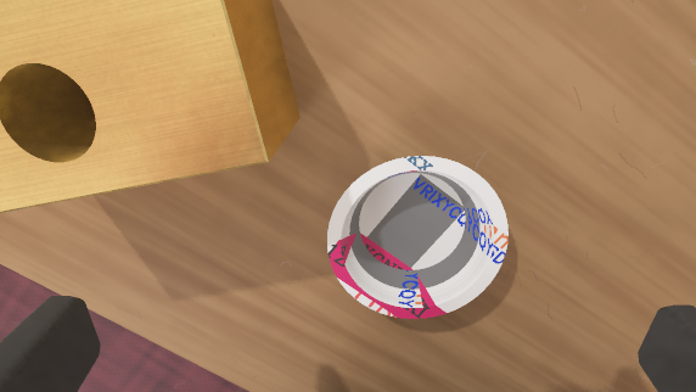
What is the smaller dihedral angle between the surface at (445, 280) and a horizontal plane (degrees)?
70 degrees

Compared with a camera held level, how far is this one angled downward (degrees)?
70 degrees

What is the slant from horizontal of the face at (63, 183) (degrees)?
0 degrees

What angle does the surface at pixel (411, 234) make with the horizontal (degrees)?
0 degrees

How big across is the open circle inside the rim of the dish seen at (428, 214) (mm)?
46 mm

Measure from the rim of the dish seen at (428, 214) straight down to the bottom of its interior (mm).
15 mm

